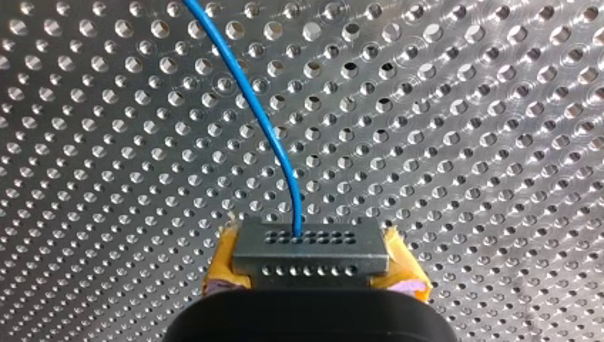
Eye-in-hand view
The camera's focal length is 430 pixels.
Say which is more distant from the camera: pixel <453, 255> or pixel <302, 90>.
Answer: pixel <453, 255>
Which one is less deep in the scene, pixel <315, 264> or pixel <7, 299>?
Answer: pixel <315, 264>
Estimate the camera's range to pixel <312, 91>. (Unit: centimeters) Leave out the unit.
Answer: 23.9
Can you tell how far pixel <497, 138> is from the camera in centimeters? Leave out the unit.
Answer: 24.5
